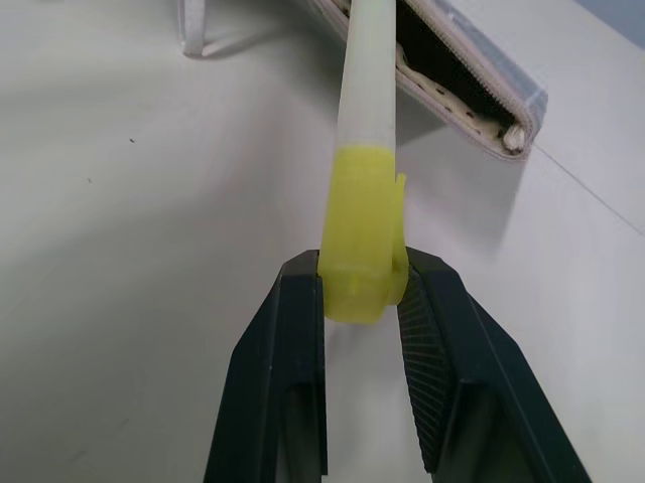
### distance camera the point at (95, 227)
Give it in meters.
Roughly 0.133 m from the viewpoint.

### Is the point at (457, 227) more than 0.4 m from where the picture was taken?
No.

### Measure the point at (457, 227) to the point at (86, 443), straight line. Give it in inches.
roughly 6.6 in

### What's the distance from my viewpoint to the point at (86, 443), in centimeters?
9.9 cm or so.

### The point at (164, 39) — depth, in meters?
Depth: 0.192 m.

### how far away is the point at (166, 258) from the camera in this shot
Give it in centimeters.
I'd say 13.4 cm.

